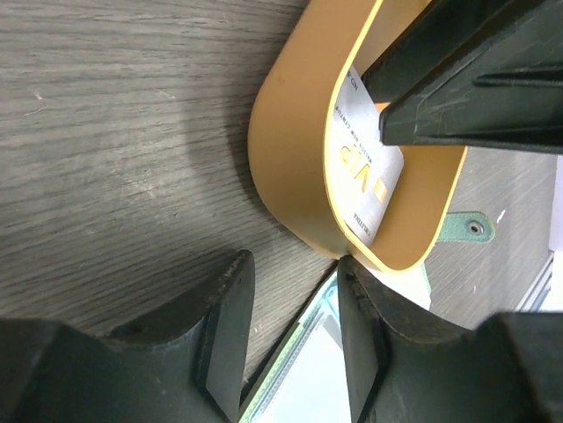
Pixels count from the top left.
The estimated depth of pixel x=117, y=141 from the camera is 11.3 centimetres.
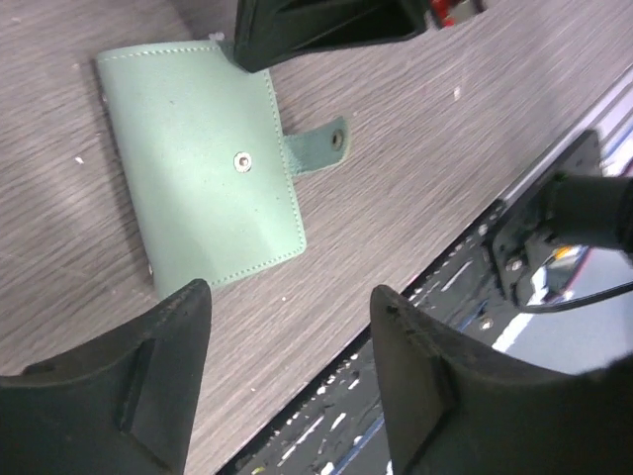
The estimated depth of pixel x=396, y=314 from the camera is 11.0 centimetres.
